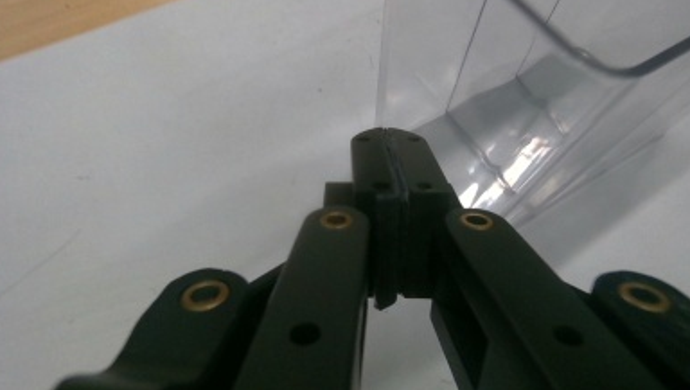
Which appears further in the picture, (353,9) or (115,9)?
(115,9)

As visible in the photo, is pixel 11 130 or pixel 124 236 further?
pixel 11 130

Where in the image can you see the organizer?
(536,101)

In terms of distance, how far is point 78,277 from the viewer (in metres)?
0.14

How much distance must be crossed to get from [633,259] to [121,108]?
0.22 m

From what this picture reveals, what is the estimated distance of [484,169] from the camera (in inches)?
6.42

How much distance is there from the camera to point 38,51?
0.20m

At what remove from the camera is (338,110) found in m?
0.18

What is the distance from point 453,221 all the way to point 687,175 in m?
0.15

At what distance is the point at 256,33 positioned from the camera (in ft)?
0.65

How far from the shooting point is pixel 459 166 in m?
0.16

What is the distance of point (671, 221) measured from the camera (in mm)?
151

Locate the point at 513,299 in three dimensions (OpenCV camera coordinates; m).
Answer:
(0.026, 0.016, 0.059)

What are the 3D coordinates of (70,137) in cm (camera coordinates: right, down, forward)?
(-11.9, -2.5, 17.3)

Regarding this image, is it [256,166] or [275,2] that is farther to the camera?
[275,2]

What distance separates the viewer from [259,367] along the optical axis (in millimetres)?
50

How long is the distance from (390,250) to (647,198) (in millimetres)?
133
